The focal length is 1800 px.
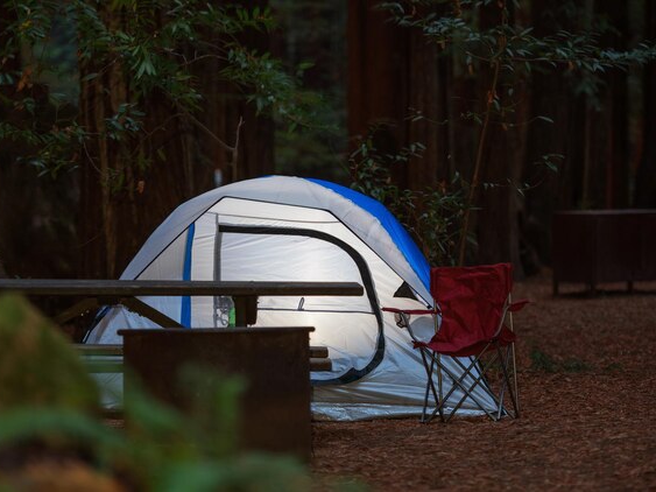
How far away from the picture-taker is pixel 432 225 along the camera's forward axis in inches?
541

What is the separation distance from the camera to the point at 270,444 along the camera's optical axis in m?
8.20

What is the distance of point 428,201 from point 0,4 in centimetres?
490

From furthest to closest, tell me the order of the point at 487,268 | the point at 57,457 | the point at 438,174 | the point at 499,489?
the point at 438,174 → the point at 487,268 → the point at 499,489 → the point at 57,457

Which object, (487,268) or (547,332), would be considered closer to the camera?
(487,268)

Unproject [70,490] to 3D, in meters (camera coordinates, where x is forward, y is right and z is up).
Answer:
(3.45, -0.49, -0.47)

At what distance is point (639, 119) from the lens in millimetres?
47790

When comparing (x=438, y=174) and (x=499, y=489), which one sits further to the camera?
(x=438, y=174)

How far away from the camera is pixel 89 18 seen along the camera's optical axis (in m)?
12.5

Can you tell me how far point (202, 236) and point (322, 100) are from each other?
2.48 metres

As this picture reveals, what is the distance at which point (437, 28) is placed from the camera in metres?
12.6

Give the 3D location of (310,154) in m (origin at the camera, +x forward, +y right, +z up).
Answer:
(47.35, -0.46, 2.40)

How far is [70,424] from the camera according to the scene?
341 cm

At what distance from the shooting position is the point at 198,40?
43.4 ft

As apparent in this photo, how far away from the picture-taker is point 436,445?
911 centimetres

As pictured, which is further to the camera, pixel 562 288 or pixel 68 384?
pixel 562 288

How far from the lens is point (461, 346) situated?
10088 millimetres

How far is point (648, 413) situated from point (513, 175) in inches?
749

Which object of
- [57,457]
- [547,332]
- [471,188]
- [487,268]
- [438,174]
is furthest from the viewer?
[438,174]

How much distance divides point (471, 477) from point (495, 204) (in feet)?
55.7

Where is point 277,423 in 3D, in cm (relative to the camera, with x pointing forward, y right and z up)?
(822, -23, -81)

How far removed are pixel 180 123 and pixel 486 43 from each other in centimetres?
252

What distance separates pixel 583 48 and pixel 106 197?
386 cm
